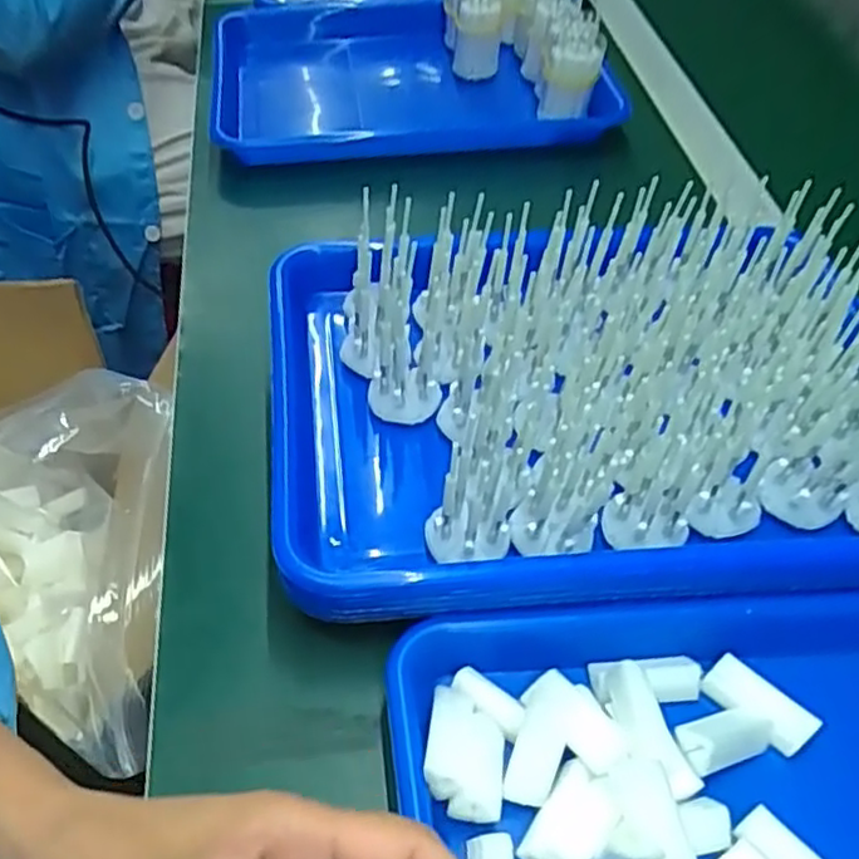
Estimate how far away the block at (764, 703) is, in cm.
34.3
